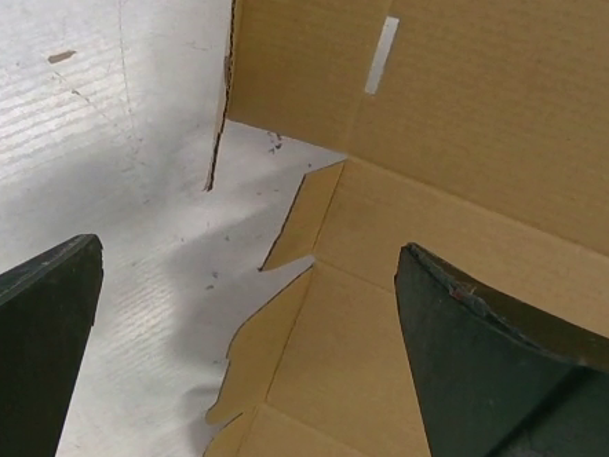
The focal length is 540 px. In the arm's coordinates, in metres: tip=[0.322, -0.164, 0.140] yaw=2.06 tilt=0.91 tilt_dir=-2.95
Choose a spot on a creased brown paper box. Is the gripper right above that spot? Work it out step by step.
Creased brown paper box: at (529, 136)
Spot straight below the gripper: (168, 217)
Gap right in the image ≈ 0.099 m
Gap up in the image ≈ 0.035 m
Image right, in the arm's axes = (cos(yaw), sin(yaw)) = (cos(2.06), sin(2.06)) = (-0.470, 0.883)
Image up, in the arm's axes = (-sin(yaw), cos(yaw)) = (-0.883, -0.470)
Move = gap right × image right + gap up × image up = 0.099 × (-0.470, 0.883) + 0.035 × (-0.883, -0.470) = (-0.077, 0.071) m
Target = tip + move = (0.322, -0.164) + (-0.077, 0.071) = (0.245, -0.093) m
Length of the move = √((-0.077)² + 0.071²) = 0.105 m
Lined up (within 0.02 m)? 0.105 ≥ 0.02, so no
